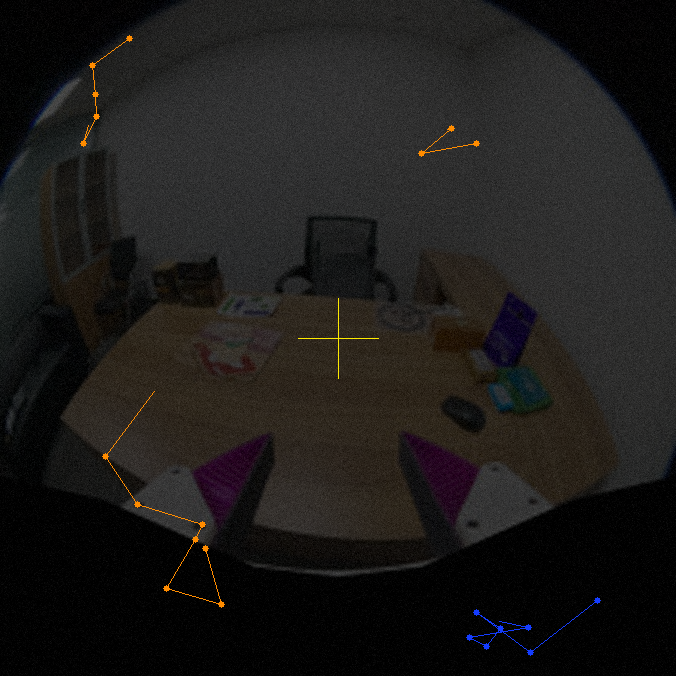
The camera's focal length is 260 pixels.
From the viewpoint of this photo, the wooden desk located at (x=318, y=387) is 585 mm away.
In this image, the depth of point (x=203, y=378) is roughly 579 mm.
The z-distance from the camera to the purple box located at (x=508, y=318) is 619 mm.
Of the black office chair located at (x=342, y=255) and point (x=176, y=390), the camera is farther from the black office chair located at (x=342, y=255).
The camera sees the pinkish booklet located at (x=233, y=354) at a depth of 652 mm.
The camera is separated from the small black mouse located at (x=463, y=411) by 498 mm.
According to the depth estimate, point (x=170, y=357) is 627 mm from the camera.
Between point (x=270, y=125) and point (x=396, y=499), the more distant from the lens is point (x=270, y=125).
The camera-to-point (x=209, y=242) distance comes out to 1919 mm.
